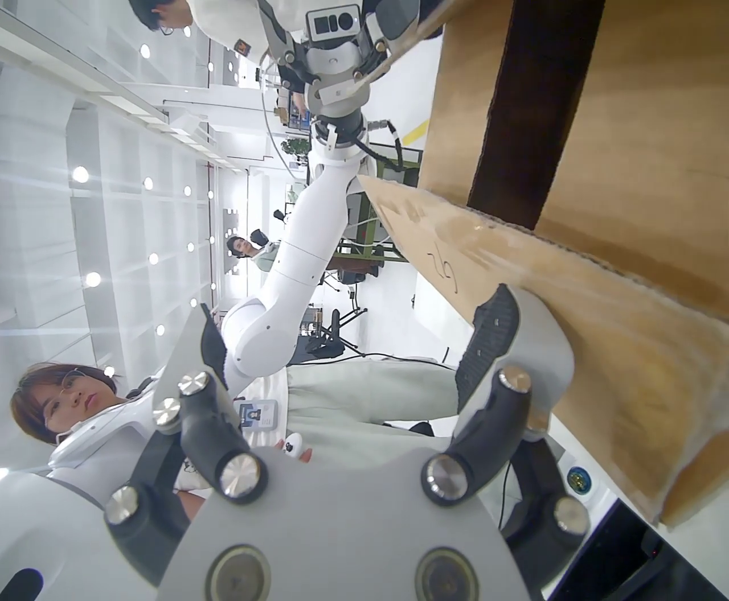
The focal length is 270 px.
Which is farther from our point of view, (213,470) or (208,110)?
(208,110)

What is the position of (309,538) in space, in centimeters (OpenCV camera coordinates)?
(-0.8, 4.7, 4.9)

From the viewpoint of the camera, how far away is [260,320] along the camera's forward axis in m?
0.411

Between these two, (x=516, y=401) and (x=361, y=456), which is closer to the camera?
(x=516, y=401)

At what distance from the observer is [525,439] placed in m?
0.074

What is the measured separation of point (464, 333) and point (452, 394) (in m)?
0.342

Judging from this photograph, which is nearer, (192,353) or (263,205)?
(192,353)

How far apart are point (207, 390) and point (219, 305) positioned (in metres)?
7.520

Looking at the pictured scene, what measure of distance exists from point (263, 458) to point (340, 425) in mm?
685

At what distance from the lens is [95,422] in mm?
374

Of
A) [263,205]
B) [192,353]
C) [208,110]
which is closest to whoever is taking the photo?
[192,353]

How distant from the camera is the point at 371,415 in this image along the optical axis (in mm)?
711

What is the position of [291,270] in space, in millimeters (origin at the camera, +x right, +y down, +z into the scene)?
(-96, -33, 413)

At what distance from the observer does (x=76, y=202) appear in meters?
3.423

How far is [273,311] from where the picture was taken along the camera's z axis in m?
0.416

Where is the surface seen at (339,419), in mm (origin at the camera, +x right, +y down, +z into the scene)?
(-40, 323, 689)

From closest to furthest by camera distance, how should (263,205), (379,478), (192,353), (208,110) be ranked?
(379,478)
(192,353)
(208,110)
(263,205)

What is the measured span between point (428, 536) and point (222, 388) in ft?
0.215

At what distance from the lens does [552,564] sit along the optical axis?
0.052 m

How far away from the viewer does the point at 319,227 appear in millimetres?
402

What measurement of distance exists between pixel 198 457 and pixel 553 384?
0.096m

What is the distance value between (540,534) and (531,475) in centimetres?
1.6

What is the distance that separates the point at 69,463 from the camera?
0.317 metres
